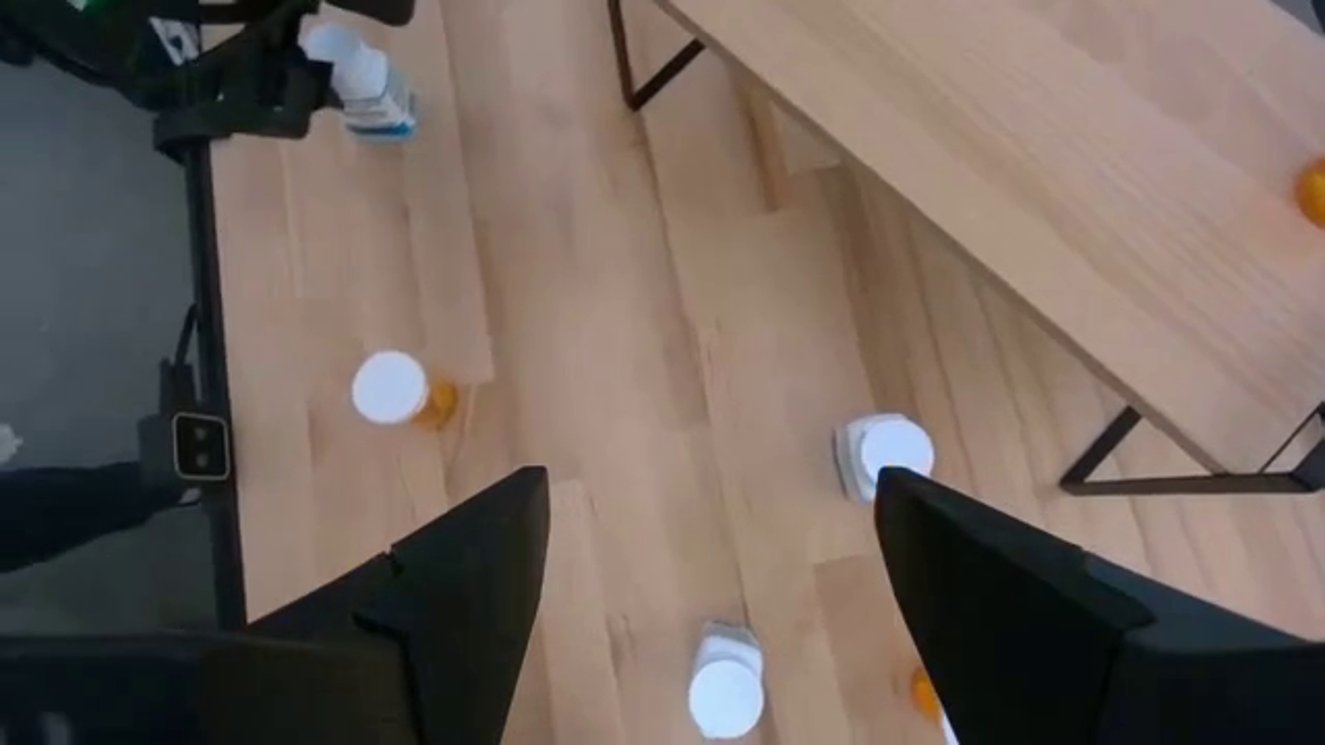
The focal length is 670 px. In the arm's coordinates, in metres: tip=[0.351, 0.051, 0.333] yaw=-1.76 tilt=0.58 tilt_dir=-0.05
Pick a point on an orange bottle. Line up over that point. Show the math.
Orange bottle: pixel (396, 390)
Going straight down, the gripper lands at: (720, 512)
Offset right in the image ≈ -0.193 m
Offset up in the image ≈ 0.071 m
Image right, in the arm's axes = (cos(yaw), sin(yaw)) = (cos(-1.76), sin(-1.76)) = (-0.188, -0.982)
Image up, in the arm's axes = (-sin(yaw), cos(yaw)) = (0.982, -0.188)
Move = offset right × image right + offset up × image up = -0.193 × (-0.188, -0.982) + 0.071 × (0.982, -0.188) = (0.106, 0.176) m
Target = tip + move = (0.351, 0.051) + (0.106, 0.176) = (0.457, 0.227) m
Length of the move = √(0.106² + 0.176²) = 0.205 m
Already lined up (within 0.02 m)? 0.205 ≥ 0.02, so no
